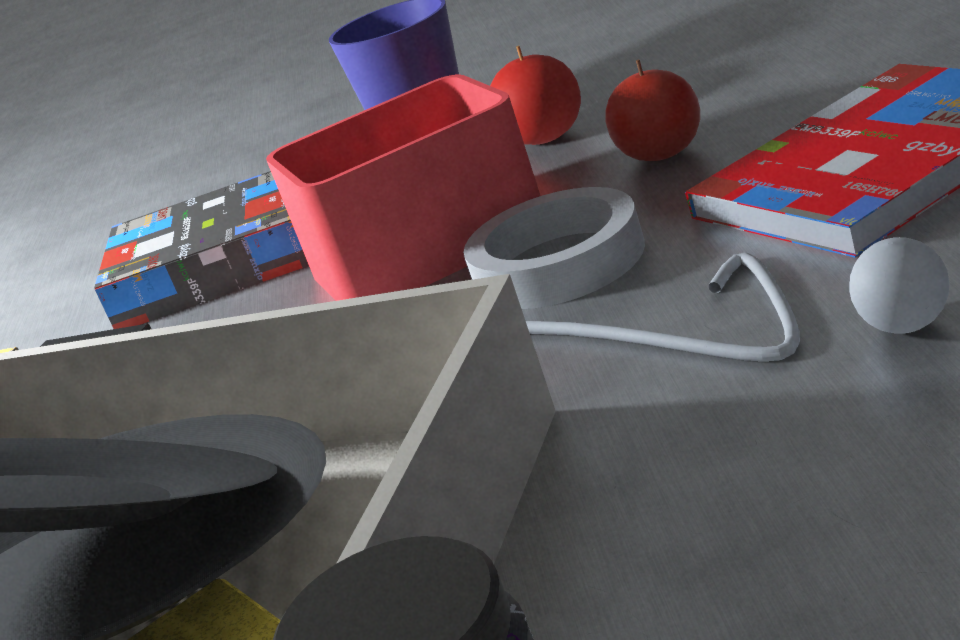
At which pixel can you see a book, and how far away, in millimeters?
(847, 166), 763 millimeters

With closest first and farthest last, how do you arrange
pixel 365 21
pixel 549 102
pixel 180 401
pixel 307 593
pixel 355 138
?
1. pixel 307 593
2. pixel 180 401
3. pixel 355 138
4. pixel 549 102
5. pixel 365 21

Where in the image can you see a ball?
[899, 285]

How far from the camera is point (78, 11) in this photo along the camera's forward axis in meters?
2.17

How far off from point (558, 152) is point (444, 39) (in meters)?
0.12

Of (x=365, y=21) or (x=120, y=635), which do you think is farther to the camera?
(x=365, y=21)

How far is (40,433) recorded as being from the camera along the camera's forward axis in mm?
756

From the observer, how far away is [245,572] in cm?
62.0

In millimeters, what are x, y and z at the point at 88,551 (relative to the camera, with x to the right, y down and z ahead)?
(-171, 101, 614)

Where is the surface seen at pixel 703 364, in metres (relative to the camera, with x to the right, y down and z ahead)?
(0.105, 0.021, 0.662)

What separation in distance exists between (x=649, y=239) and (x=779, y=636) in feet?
1.16

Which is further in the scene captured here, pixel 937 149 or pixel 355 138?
pixel 355 138

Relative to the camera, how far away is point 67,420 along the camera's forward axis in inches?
29.36

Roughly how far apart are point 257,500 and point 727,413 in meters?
0.21

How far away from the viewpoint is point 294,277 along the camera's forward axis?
919 millimetres

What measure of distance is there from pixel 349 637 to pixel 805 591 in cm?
18.9

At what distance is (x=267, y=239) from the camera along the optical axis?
91.8cm

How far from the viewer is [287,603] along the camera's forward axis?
589 mm

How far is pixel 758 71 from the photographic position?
0.99m
